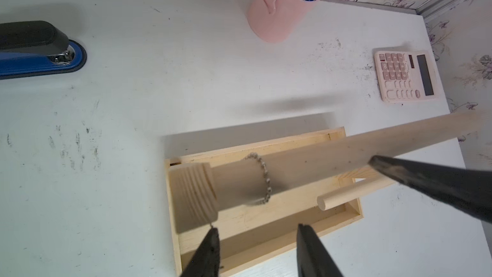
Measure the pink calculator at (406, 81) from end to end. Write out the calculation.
True span ≈ 11.6 cm
Endpoints: (403, 52), (408, 101)
Apparent span = √((408 − 403)² + (101 − 52)²) = 49 px
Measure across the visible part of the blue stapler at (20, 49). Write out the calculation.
True span ≈ 6.2 cm
Endpoints: (17, 22), (23, 76)
Apparent span = √((23 − 17)² + (76 − 22)²) = 54 px
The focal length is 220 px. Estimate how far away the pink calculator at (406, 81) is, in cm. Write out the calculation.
Distance from the camera = focal length × true span / apparent span = 220 × 11.6 / 49 = 52.1 cm
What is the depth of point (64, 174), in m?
0.259
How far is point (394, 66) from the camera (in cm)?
51.1
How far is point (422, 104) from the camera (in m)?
0.554
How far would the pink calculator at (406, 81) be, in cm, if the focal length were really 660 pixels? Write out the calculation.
Distance from the camera = focal length × true span / apparent span = 660 × 11.6 / 49 = 156.2 cm
